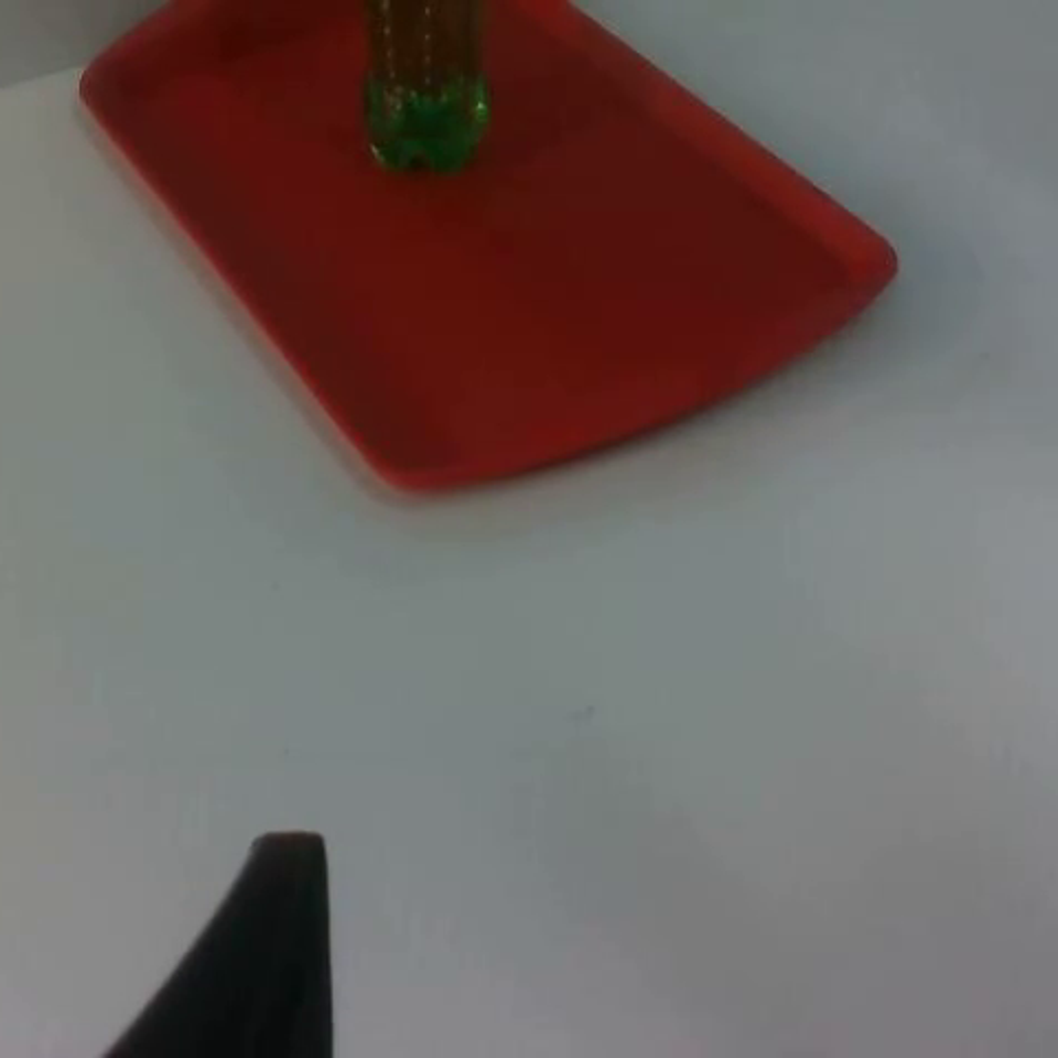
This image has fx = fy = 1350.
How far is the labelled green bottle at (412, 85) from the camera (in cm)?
63.0
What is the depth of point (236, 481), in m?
0.535
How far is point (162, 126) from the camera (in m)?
0.687
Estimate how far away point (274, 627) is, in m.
0.488
